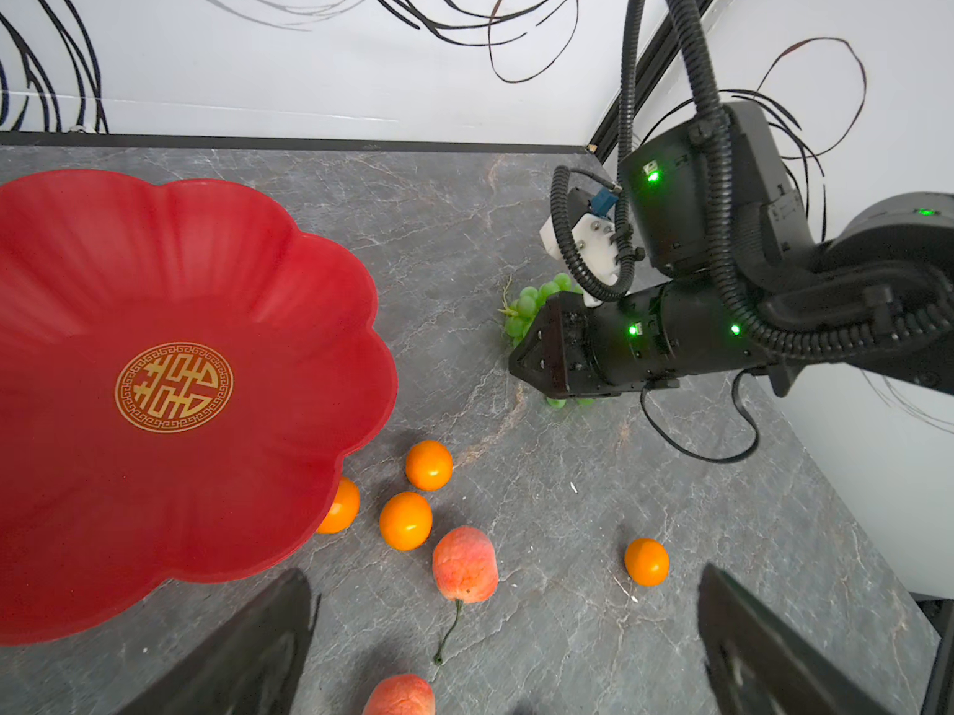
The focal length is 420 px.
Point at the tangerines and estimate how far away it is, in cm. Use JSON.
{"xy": [428, 464], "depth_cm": 28.4}
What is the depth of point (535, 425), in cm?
36.7
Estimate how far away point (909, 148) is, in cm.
43.3
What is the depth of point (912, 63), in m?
0.418
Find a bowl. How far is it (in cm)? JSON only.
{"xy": [77, 261], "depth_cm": 25.6}
